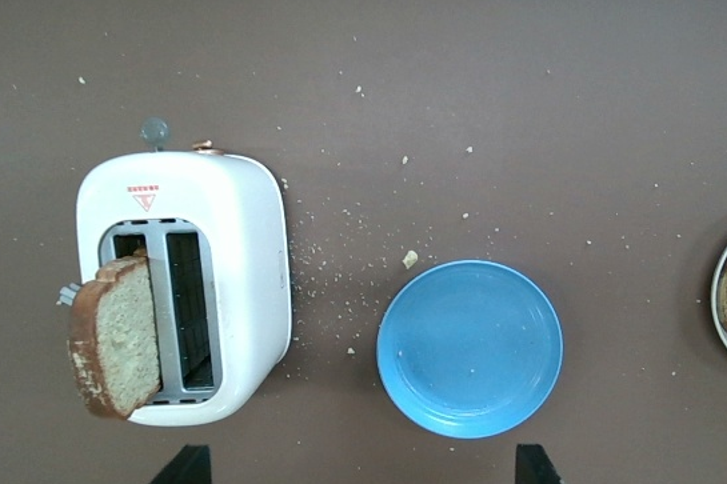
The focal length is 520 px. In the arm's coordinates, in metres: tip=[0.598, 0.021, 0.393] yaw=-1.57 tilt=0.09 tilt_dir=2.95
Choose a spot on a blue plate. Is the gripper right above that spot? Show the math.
Blue plate: pixel (468, 347)
Where the gripper would land: (394, 254)
Gap right in the image ≈ 0.080 m
Gap up in the image ≈ -0.104 m
Image right, in the arm's axes = (cos(yaw), sin(yaw)) = (cos(-1.57), sin(-1.57)) = (0.001, -1.000)
Image up, in the arm's axes = (-sin(yaw), cos(yaw)) = (1.000, 0.001)
Move = gap right × image right + gap up × image up = 0.080 × (0.001, -1.000) + (-0.104) × (1.000, 0.001) = (-0.104, -0.080) m
Target = tip + move = (0.598, 0.021) + (-0.104, -0.080) = (0.494, -0.059) m
Distance to move = √((-0.104)² + (-0.080)²) = 0.131 m
Lined up (within 0.02 m)? 0.131 ≥ 0.02, so no
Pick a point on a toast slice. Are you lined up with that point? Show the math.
Toast slice: pixel (114, 348)
Where the gripper would land: (394, 254)
Gap right in the image ≈ -0.188 m
Gap up in the image ≈ -0.028 m
Image right, in the arm's axes = (cos(yaw), sin(yaw)) = (cos(-1.57), sin(-1.57)) = (0.001, -1.000)
Image up, in the arm's axes = (-sin(yaw), cos(yaw)) = (1.000, 0.001)
Move = gap right × image right + gap up × image up = -0.188 × (0.001, -1.000) + (-0.028) × (1.000, 0.001) = (-0.028, 0.188) m
Target = tip + move = (0.598, 0.021) + (-0.028, 0.188) = (0.570, 0.209) m
Distance to move = √((-0.028)² + 0.188²) = 0.190 m
Lined up (within 0.02 m)? 0.190 ≥ 0.02, so no
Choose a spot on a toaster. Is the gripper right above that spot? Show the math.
Toaster: pixel (202, 207)
Where the gripper would land: (394, 254)
Gap right in the image ≈ -0.141 m
Gap up in the image ≈ 0.064 m
Image right, in the arm's axes = (cos(yaw), sin(yaw)) = (cos(-1.57), sin(-1.57)) = (0.001, -1.000)
Image up, in the arm's axes = (-sin(yaw), cos(yaw)) = (1.000, 0.001)
Move = gap right × image right + gap up × image up = -0.141 × (0.001, -1.000) + 0.064 × (1.000, 0.001) = (0.064, 0.141) m
Target = tip + move = (0.598, 0.021) + (0.064, 0.141) = (0.662, 0.162) m
Distance to move = √(0.064² + 0.141²) = 0.155 m
Lined up (within 0.02 m)? 0.155 ≥ 0.02, so no
